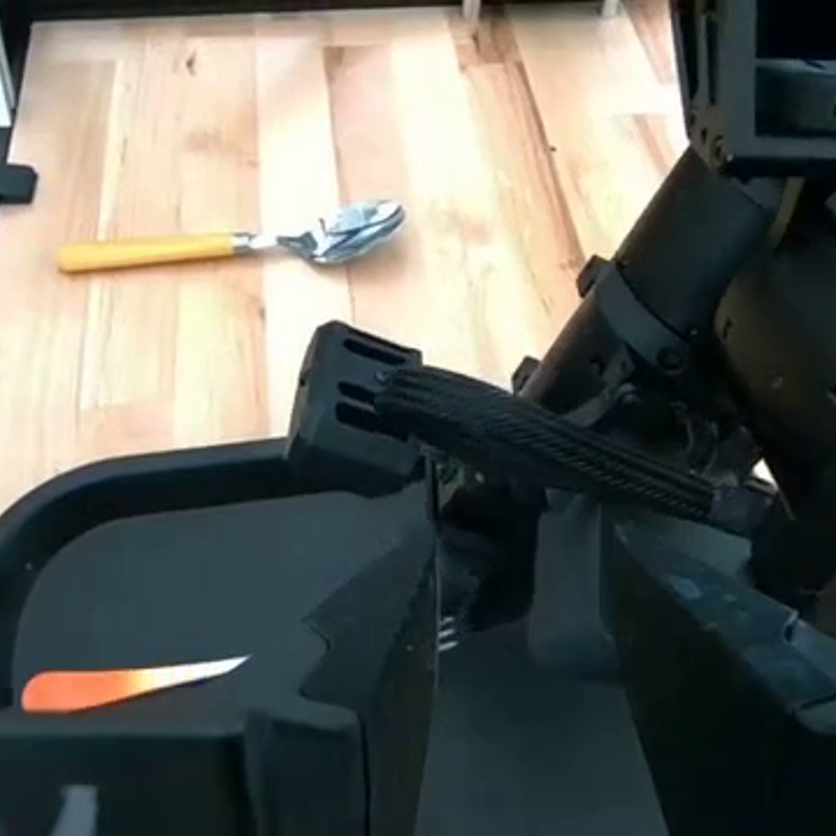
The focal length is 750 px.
Prompt: Suppose the handle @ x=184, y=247 gets bumped leftward in the photo. Does that move it toward the centre?
Response: no

Prompt: If arms enter from the left and right edges of the photo and the nearer arm always does the grasp, should the left arm take the handle?
Response: yes

